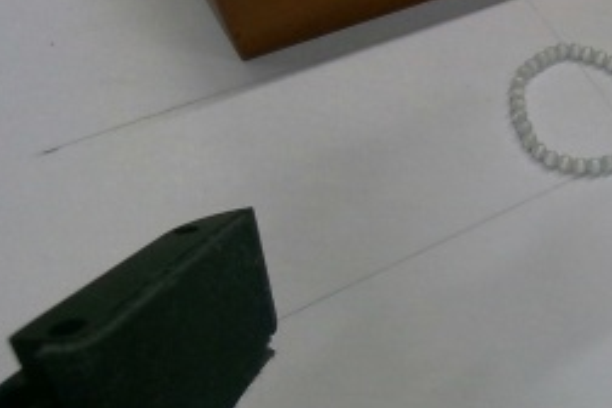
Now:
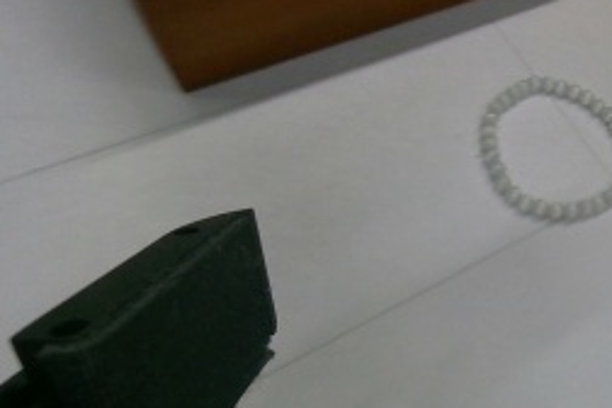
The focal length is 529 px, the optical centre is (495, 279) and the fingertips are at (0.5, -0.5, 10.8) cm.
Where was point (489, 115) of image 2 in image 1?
[518, 78]
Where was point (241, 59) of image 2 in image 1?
[292, 29]
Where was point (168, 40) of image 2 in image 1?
[229, 9]
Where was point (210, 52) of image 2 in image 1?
[265, 22]
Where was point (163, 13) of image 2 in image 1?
out of view
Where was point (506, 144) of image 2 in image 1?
[534, 105]
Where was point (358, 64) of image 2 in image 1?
[398, 34]
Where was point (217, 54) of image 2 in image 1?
[271, 24]
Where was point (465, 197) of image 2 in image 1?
[493, 153]
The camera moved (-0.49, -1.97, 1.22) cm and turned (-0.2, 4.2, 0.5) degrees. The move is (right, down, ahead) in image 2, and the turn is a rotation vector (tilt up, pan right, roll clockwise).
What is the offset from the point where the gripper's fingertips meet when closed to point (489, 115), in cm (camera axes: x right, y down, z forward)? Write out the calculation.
Match in image 1: (518, 78)
Lens distortion: small
Without the rotation = (518, 78) rotated by (0.2, -4.2, -0.5) degrees = (477, 76)
Shift in y = 76 − 115 = -39 px
Pixels from centre = 76 − 279 = -203 px
Depth = (focal length × move down − pixels from centre × move ahead) ÷ shift = (529 × (-1.97) − (-203) × 1.22) ÷ (-39) = (-1042.13 − (-247.66)) ÷ (-39) = -794.47 ÷ (-39) = 20.4 cm
Right of the camera = (x − centre x) × depth ÷ focal length = (489 − 495) × 20.4 ÷ 529 = -0.2 cm
Down from the camera = (y − centre y) × depth ÷ focal length = (115 − 279) × 20.4 ÷ 529 = -6.3 cm
Offset = (right, down, depth) − fingertips = (-0.2, -6.3, 20.4) − (0.5, -0.5, 10.8) = (-0.7, -5.8, 9.6) cm
If I closed now, would that point be between the fingertips? no
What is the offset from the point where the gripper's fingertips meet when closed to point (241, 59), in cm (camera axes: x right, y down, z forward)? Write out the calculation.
Match in image 1: (292, 29)
Lens distortion: small
Without the rotation = (292, 29) rotated by (0.2, -4.2, -0.5) degrees = (243, 21)
Shift in y = 21 − 59 = -38 px
Pixels from centre = 21 − 279 = -258 px
Depth = (focal length × move down − pixels from centre × move ahead) ÷ shift = (529 × (-1.97) − (-258) × 1.22) ÷ (-38) = (-1042.13 − (-314.76)) ÷ (-38) = -727.37 ÷ (-38) = 19.1 cm
Right of the camera = (x − centre x) × depth ÷ focal length = (241 − 495) × 19.1 ÷ 529 = -9.2 cm
Down from the camera = (y − centre y) × depth ÷ focal length = (59 − 279) × 19.1 ÷ 529 = -7.9 cm
Offset = (right, down, depth) − fingertips = (-9.2, -7.9, 19.1) − (0.5, -0.5, 10.8) = (-9.7, -7.4, 8.3) cm
If I closed now, would that point be between the fingertips? no
